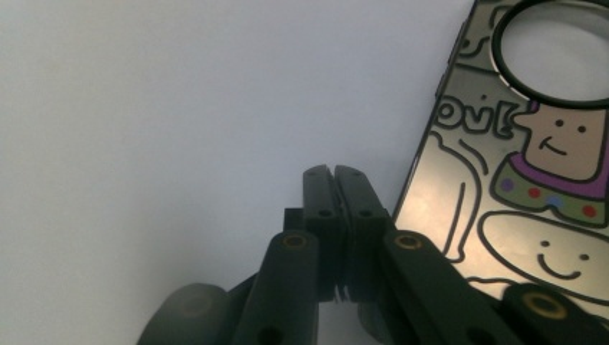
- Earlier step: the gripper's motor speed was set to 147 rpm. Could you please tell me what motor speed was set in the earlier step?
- 147 rpm
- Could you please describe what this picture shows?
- A dark robotic gripper with closed fingers is above a plain pale surface, next to what looks like a phone case decorated with cartoon faces.
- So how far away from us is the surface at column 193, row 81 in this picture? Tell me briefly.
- Estimated at 0.166 metres.
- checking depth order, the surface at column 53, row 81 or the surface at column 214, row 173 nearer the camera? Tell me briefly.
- The surface at column 214, row 173 is closer.
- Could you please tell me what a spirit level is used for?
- A spirit level is used to check whether a surface is perfectly horizontal or vertical.
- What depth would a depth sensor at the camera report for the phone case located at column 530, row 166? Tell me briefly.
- 0.111 metres from the camera.
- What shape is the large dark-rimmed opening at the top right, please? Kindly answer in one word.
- Round
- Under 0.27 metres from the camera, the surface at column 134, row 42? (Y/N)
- Y.
